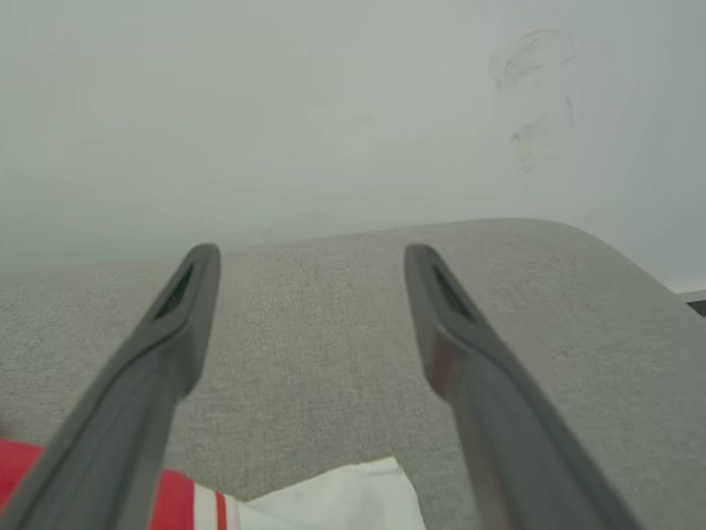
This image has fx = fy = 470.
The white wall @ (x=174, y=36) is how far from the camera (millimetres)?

473

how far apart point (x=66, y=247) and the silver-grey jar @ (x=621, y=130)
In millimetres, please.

No silver-grey jar in view

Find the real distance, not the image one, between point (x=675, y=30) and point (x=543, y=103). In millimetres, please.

175

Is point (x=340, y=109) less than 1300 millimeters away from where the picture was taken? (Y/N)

Y

